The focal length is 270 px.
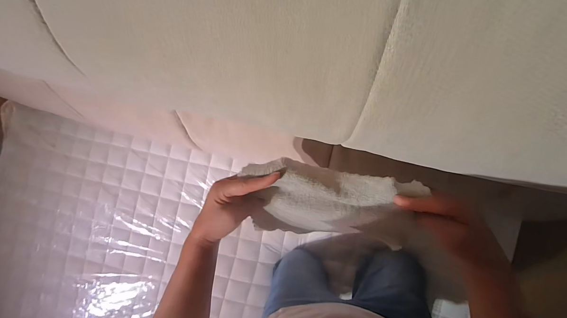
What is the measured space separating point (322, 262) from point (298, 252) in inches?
3.00

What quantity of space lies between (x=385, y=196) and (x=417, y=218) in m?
0.06

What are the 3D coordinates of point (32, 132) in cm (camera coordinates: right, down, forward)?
(-91.2, -9.6, 97.0)

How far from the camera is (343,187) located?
362 millimetres

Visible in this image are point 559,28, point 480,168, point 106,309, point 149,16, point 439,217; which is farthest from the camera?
point 106,309

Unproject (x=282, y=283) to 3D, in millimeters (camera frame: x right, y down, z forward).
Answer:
(-2, 308, 656)

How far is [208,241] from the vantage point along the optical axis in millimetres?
366

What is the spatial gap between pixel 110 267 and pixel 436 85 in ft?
3.49

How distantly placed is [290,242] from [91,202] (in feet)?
2.26

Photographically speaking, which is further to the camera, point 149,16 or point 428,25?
point 149,16

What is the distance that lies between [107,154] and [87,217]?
0.732 feet

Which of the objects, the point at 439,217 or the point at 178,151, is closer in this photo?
the point at 439,217

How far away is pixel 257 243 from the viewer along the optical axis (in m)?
0.85

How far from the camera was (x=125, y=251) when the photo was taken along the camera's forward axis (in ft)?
2.94

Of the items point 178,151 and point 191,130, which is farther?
point 178,151

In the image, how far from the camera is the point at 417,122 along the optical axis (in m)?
0.23

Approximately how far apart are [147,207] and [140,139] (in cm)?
23.1

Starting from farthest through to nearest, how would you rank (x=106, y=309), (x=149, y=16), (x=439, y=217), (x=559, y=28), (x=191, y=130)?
(x=106, y=309), (x=191, y=130), (x=149, y=16), (x=439, y=217), (x=559, y=28)

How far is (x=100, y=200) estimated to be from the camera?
0.90 metres

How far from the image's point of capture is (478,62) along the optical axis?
7.32 inches

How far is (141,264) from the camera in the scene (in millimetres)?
879

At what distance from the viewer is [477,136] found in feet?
0.74

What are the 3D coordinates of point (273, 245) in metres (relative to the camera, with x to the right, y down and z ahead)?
(-0.033, 0.278, 0.856)
